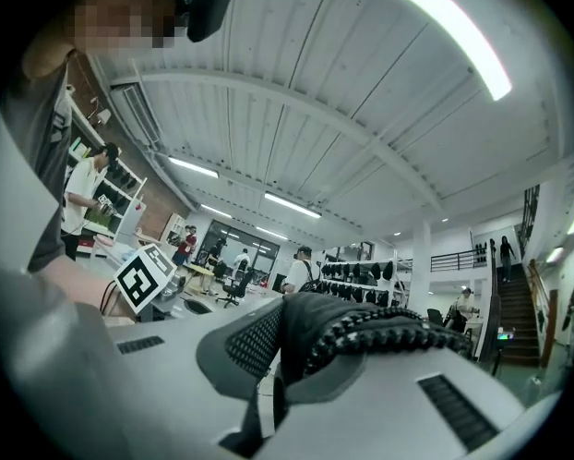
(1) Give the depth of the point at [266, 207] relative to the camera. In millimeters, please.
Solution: 4017 millimeters, roughly.
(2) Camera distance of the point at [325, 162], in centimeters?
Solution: Roughly 189.4 centimeters from the viewpoint.
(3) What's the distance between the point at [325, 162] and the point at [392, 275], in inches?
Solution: Estimated: 74.1 inches.
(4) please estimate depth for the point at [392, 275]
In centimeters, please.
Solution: 158.8 centimeters or so.
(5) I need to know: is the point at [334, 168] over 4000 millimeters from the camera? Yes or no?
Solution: No
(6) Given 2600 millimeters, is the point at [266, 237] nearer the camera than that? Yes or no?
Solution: No
